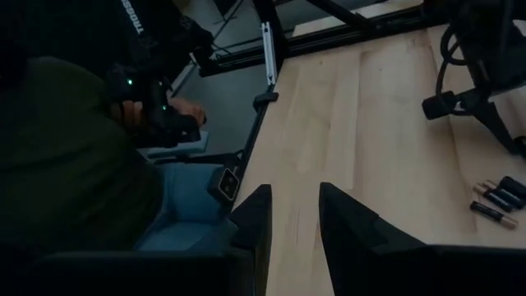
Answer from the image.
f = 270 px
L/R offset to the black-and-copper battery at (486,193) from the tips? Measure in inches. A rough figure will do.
right by 10

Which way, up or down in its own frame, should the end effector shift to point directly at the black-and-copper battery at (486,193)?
down

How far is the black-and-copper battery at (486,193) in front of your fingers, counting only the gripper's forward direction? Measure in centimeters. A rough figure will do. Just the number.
18

